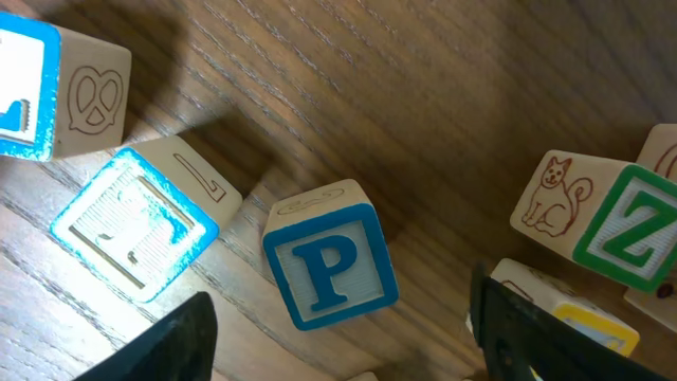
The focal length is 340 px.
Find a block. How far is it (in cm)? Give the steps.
Location: (325, 248)
Edges: (273, 273), (383, 236)
Size in pixels = √((383 - 273)² + (273 - 236)²) = 116 px
True size ≈ 2.9 cm
Distance = focal length · true size / size in pixels = 340 · 2.9 / 116 = 8.5 cm
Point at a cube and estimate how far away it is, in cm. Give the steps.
Location: (151, 211)
Edges: (93, 271), (202, 157)
Size in pixels = √((202 - 93)² + (271 - 157)²) = 158 px
True size ≈ 4.1 cm
Distance = focal length · true size / size in pixels = 340 · 4.1 / 158 = 8.8 cm
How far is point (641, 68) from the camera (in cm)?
11.2
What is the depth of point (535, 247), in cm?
12.5
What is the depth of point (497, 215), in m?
0.12
